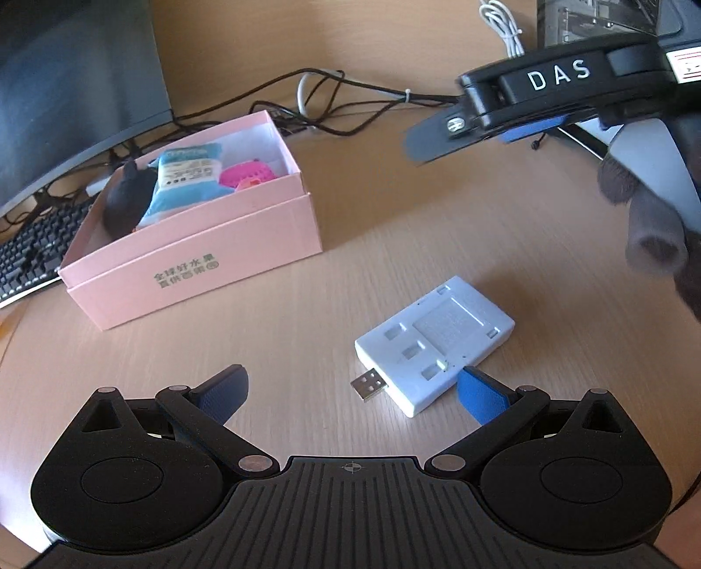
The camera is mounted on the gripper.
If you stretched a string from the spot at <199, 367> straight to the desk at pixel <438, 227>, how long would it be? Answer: I get 20.5 centimeters.
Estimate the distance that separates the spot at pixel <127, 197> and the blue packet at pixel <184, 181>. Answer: Around 6.6 centimeters, point to point.
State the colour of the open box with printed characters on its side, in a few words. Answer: Pink
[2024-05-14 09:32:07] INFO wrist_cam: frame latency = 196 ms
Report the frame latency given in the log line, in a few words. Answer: 196 ms
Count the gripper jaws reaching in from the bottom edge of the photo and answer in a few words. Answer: Two jaws
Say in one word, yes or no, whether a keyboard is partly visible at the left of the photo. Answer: Yes
